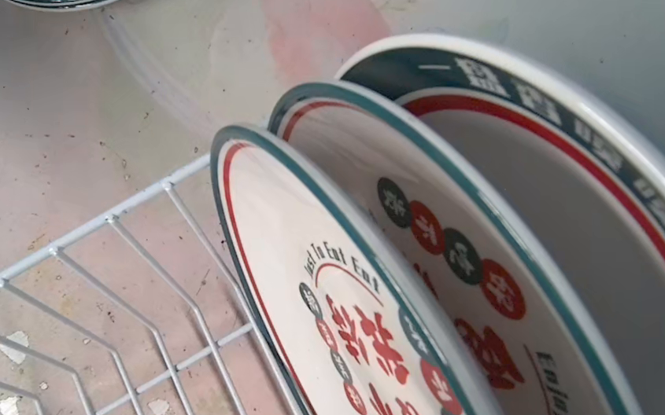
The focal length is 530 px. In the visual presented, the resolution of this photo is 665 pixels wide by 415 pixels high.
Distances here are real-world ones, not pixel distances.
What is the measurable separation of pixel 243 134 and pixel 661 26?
321 mm

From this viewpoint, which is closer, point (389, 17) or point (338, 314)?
point (338, 314)

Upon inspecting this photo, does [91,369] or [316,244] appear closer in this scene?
[316,244]

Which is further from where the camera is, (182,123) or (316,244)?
(182,123)

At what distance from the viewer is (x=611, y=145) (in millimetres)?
125

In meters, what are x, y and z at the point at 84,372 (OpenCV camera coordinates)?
(-0.152, 0.096, 0.303)

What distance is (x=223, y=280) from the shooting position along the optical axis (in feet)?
1.050

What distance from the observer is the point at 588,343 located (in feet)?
0.375

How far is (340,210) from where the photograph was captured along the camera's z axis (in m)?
0.120

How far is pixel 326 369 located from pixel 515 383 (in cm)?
8.9

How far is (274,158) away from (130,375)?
8.66 inches

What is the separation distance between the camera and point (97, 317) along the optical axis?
314mm

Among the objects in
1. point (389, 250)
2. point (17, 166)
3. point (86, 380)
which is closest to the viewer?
point (389, 250)

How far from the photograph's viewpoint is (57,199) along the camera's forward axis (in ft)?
1.108

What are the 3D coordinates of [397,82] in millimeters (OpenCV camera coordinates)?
(20, -36, 178)

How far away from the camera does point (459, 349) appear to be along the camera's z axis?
0.360 feet

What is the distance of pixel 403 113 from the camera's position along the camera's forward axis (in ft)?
0.431

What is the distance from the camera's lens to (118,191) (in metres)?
0.339

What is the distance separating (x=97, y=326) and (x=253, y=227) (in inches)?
6.40

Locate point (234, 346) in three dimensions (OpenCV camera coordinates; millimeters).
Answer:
(-59, 79, 308)

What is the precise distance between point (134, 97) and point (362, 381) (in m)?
0.254

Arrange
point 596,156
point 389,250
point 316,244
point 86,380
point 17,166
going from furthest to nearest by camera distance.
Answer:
point 17,166
point 86,380
point 316,244
point 596,156
point 389,250

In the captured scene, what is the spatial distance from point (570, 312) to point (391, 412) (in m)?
0.088
